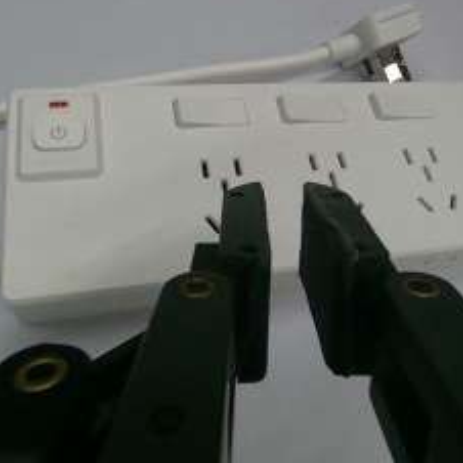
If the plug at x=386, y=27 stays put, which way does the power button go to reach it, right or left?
Right

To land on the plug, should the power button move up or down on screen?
Up

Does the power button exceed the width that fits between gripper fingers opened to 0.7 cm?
Yes

